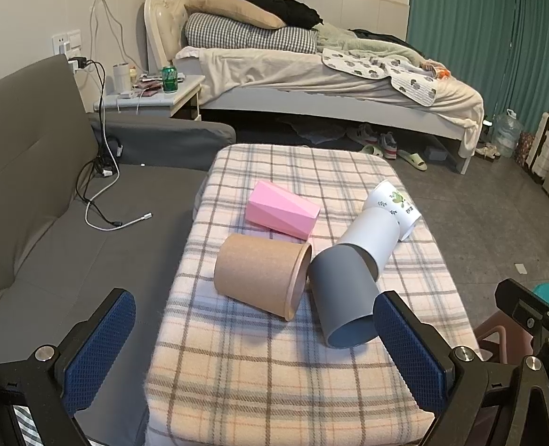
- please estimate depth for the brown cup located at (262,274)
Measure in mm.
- approx. 282 mm
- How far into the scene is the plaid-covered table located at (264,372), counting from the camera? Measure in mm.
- approx. 269 mm
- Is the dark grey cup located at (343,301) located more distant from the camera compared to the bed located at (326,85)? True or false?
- false
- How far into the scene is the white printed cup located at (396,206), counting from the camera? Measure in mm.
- approx. 416 mm
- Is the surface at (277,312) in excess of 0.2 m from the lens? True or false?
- true
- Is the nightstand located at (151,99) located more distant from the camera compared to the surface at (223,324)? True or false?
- true
